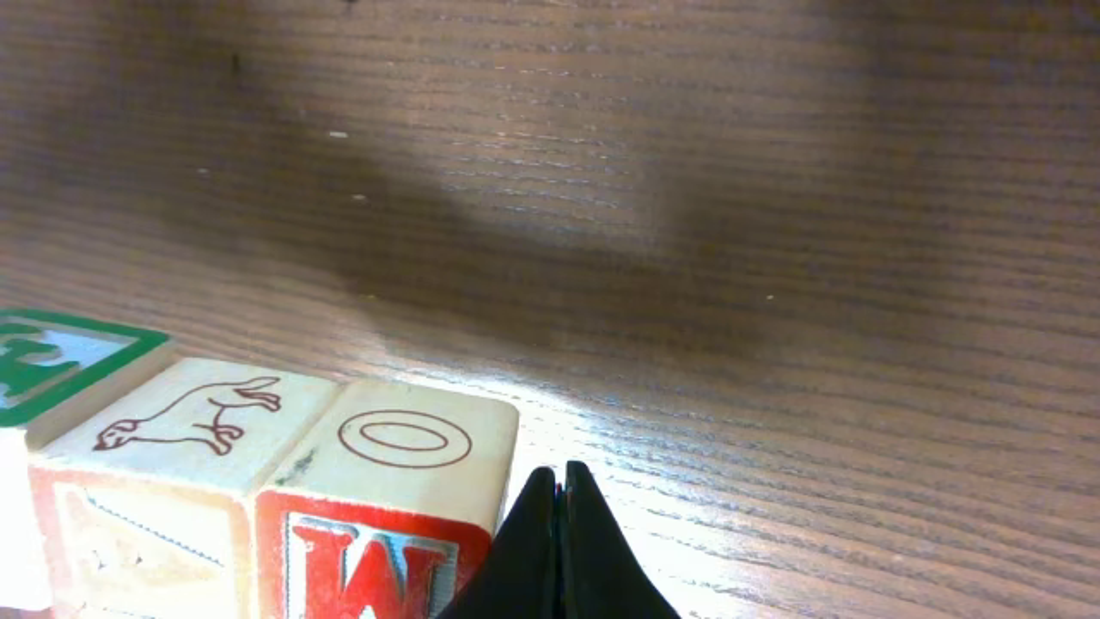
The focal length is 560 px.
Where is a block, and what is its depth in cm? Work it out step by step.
Location: (380, 499)
Endpoints: (256, 499), (502, 499)
Size in pixels = 502 - 256 = 246 px
Physical size: about 3.4 cm
Depth = focal length * physical size / size in pixels = 560 * 3.4 / 246 = 7.7 cm
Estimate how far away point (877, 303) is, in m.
0.123
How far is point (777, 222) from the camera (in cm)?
12.7
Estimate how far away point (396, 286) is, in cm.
14.7
